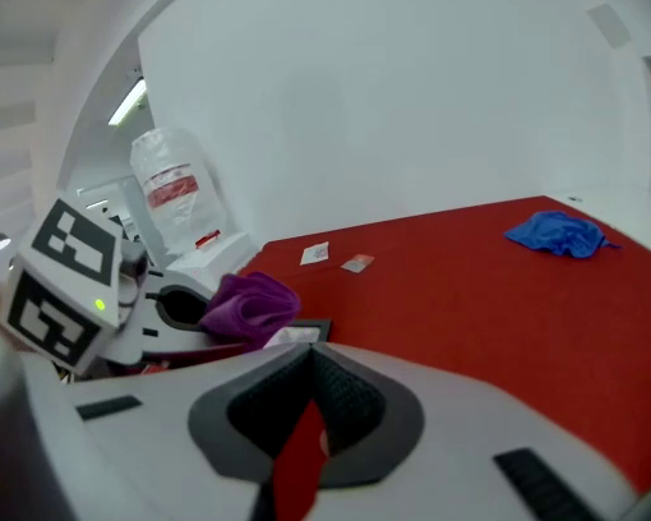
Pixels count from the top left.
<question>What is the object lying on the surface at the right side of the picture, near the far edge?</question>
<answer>It is a crumpled piece of cloth.</answer>
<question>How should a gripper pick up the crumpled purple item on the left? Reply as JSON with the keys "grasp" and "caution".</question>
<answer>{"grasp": "Pinch a raised fold from above and lift slowly", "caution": "Avoid snagging the objects right beside it"}</answer>
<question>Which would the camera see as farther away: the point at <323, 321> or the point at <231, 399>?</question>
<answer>The point at <323, 321> is further away.</answer>
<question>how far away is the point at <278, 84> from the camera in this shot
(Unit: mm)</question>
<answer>The point at <278, 84> sits about 511 millimeters away.</answer>
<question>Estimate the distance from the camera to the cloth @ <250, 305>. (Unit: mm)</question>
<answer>The camera is 162 millimeters from the cloth @ <250, 305>.</answer>
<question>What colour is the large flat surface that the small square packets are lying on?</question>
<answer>Red</answer>
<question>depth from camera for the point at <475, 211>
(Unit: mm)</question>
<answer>Approximately 571 millimeters.</answer>
